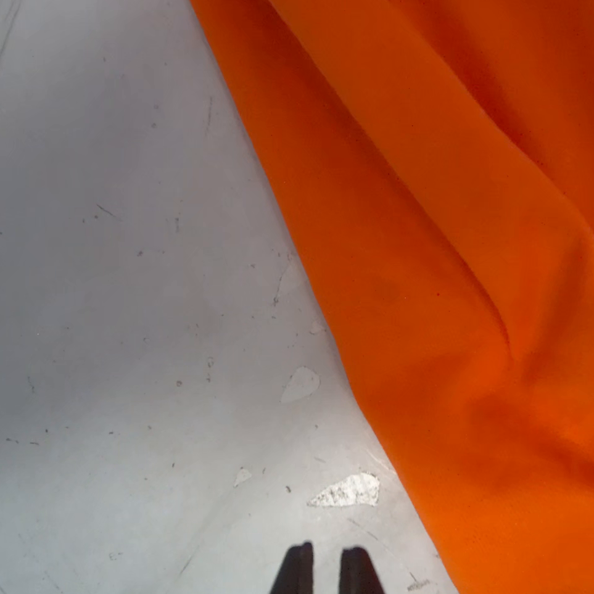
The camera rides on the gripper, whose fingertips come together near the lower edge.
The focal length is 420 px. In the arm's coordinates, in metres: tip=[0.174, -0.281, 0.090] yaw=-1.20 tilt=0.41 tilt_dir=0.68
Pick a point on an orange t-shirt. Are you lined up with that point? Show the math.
Orange t-shirt: pixel (552, 153)
Where the gripper would land: (356, 452)
Gap right in the picture ≈ 0.062 m
Gap up in the picture ≈ 0.099 m
Picture right, in the arm's axes = (cos(yaw), sin(yaw)) = (cos(-1.20), sin(-1.20)) = (0.362, -0.932)
Picture up, in the arm's axes = (-sin(yaw), cos(yaw)) = (0.932, 0.362)
Move = gap right × picture right + gap up × picture up = 0.062 × (0.362, -0.932) + 0.099 × (0.932, 0.362) = (0.115, -0.022) m
Goal = tip + move = (0.174, -0.281) + (0.115, -0.022) = (0.289, -0.303) m
Distance to move = √(0.115² + (-0.022)²) = 0.117 m
Lined up (within 0.02 m)? 0.117 ≥ 0.02, so no
